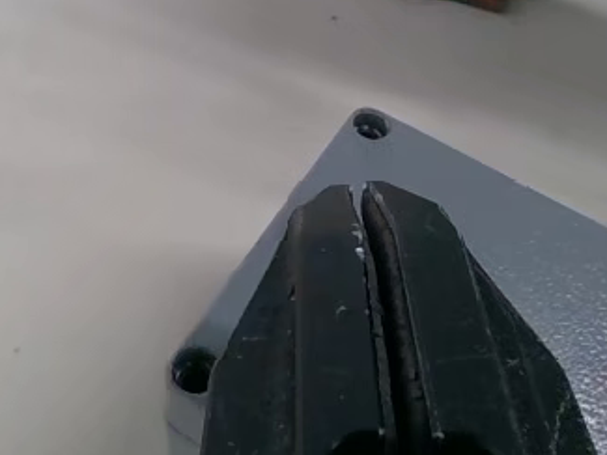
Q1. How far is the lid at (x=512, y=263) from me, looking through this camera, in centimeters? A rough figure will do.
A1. 13 cm from the camera.

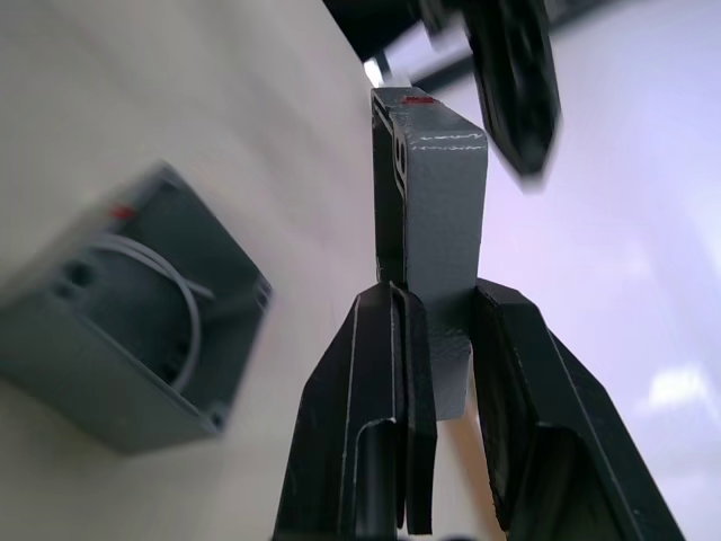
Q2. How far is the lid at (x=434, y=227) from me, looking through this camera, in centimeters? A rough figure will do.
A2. 9 cm from the camera.

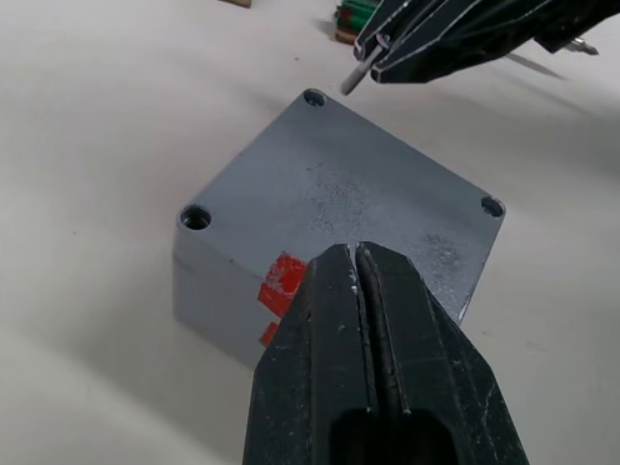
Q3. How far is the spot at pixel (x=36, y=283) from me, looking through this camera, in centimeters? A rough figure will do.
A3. 16 cm from the camera.

